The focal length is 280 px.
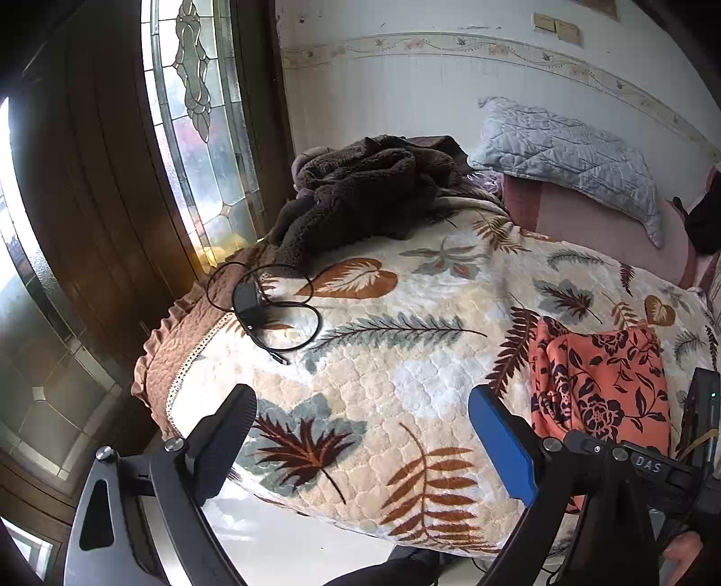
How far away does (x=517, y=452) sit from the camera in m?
0.067

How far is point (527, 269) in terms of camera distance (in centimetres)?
48.0

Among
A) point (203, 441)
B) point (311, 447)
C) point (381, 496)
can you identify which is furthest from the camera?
point (311, 447)

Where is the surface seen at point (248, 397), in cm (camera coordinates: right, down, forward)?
(-4.5, 3.5, 10.3)

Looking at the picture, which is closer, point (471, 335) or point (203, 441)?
point (203, 441)

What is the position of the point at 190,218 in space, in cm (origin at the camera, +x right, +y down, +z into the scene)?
(-52.7, -28.6, 71.3)

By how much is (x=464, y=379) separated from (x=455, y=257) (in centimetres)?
27.3

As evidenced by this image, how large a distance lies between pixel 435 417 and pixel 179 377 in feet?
1.176

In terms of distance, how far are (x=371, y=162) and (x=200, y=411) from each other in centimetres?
57.4

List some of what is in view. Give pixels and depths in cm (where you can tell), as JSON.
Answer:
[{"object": "leaf-patterned quilt", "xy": [383, 361], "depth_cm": 33.9}, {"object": "grey quilted pillow", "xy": [568, 153], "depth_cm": 45.1}, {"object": "stained-glass door", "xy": [198, 113]}, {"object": "looped cable", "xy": [257, 302]}]

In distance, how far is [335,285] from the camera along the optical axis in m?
0.456

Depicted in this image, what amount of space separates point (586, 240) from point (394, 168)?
1.883 feet

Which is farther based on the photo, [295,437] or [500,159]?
[500,159]

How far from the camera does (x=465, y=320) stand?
0.378 metres

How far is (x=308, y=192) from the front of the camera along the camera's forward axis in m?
0.553

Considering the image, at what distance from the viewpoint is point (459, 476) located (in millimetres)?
230

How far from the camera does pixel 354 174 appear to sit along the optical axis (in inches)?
19.38

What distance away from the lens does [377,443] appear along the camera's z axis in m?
0.264
